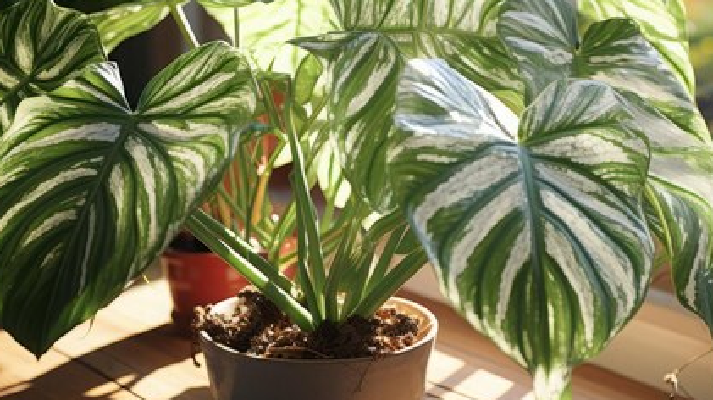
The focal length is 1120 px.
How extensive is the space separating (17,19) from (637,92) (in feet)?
1.98

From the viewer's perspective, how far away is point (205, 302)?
1617 millimetres

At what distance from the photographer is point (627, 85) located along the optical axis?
1007 millimetres

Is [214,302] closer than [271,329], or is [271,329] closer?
[271,329]

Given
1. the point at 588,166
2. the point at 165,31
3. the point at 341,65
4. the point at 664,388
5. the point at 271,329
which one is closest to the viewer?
the point at 588,166

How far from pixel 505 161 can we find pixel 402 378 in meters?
0.38

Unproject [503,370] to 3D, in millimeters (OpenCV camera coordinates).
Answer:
(203, 235, 1539)

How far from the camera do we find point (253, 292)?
1253 mm

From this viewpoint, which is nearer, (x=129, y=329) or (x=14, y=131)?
(x=14, y=131)

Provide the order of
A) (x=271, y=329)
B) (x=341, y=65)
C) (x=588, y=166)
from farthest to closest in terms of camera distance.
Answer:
(x=271, y=329)
(x=341, y=65)
(x=588, y=166)

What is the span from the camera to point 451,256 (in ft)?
2.43

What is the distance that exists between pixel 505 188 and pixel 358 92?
0.76ft

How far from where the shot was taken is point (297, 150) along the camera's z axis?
1.12 meters

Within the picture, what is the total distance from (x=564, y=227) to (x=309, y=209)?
1.40ft

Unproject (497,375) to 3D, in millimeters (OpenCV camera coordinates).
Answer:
(191, 238, 1519)

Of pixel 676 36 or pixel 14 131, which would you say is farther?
pixel 676 36

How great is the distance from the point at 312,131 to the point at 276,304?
7.4 inches

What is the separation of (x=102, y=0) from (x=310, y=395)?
1867 millimetres

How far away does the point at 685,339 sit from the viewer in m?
1.46

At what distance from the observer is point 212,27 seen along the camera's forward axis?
8.79ft

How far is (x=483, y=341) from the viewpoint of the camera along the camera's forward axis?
5.45 feet

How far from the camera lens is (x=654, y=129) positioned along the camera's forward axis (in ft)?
3.06

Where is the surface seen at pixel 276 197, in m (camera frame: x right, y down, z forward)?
(-0.16, -0.01, 2.30)
